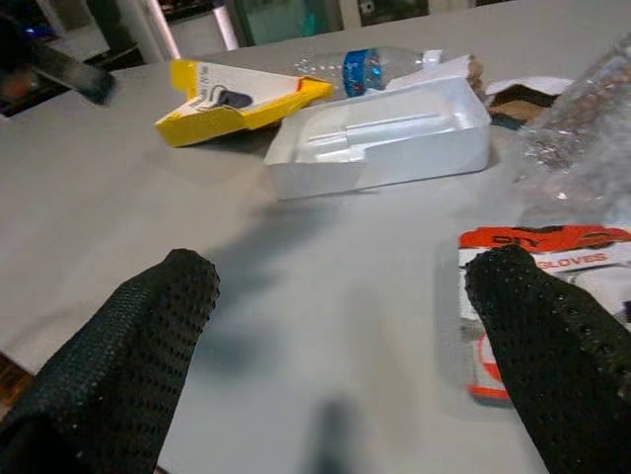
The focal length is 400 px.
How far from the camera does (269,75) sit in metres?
0.404

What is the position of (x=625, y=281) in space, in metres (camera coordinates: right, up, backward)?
(0.115, -0.018, -0.147)

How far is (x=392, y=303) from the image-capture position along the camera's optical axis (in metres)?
0.187

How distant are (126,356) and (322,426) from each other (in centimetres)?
10.8

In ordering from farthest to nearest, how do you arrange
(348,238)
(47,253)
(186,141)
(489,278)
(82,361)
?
(186,141), (47,253), (348,238), (489,278), (82,361)

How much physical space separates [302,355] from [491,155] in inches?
7.27

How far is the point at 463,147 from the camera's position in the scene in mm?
247

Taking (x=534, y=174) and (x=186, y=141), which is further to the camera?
(x=186, y=141)

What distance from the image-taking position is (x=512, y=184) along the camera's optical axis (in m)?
0.235

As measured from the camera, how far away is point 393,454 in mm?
136

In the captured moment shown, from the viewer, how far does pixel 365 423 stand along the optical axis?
5.78 inches

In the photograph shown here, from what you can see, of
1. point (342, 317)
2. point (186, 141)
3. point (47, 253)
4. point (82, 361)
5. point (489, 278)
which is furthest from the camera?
point (186, 141)

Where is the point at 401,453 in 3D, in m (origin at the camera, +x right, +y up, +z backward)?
(0.029, -0.075, -0.135)

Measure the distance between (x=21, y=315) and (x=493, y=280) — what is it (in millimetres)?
298

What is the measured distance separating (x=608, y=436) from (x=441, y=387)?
9.7 centimetres

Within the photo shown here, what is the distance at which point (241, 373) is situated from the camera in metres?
0.179

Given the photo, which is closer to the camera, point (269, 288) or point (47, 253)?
point (269, 288)

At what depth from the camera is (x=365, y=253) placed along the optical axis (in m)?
0.220

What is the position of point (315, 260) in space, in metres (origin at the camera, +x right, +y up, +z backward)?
(0.000, -0.015, -0.226)

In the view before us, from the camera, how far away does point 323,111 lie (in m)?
0.328

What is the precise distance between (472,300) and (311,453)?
8.8 centimetres

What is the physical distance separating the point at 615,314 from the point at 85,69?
0.762ft

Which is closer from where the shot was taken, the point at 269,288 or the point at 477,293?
the point at 477,293
